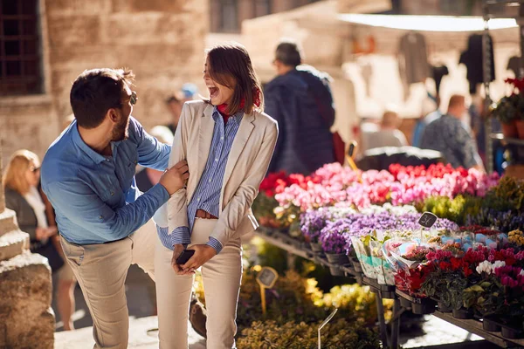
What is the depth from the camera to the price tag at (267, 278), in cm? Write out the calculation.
Opposite edges: (272, 268), (261, 286)
Actual span across the line of sight: about 12.7 cm
Apparent span = sqrt((272 - 261)^2 + (286 - 268)^2) = 21 px
Focal length: about 890 px
Depth = focal length * actual span / apparent span = 890 * 12.7 / 21 = 538.2 cm
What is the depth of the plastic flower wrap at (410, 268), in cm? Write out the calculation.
Opposite edges: (410, 241), (410, 295)
Actual span across the line of sight: about 25.0 cm
Apparent span = 295 - 241 = 54 px
Depth = focal length * actual span / apparent span = 890 * 25.0 / 54 = 412.0 cm
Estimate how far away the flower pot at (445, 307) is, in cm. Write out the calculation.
Opposite edges: (438, 302), (451, 311)
Actual span across the line of sight: about 7.1 cm
Apparent span = sqrt((451 - 438)^2 + (311 - 302)^2) = 16 px
Depth = focal length * actual span / apparent span = 890 * 7.1 / 16 = 394.9 cm
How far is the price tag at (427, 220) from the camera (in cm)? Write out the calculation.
Opposite edges: (432, 212), (422, 227)
Actual span across the line of sight: about 8.2 cm
Apparent span = sqrt((432 - 422)^2 + (227 - 212)^2) = 18 px
Depth = focal length * actual span / apparent span = 890 * 8.2 / 18 = 405.4 cm
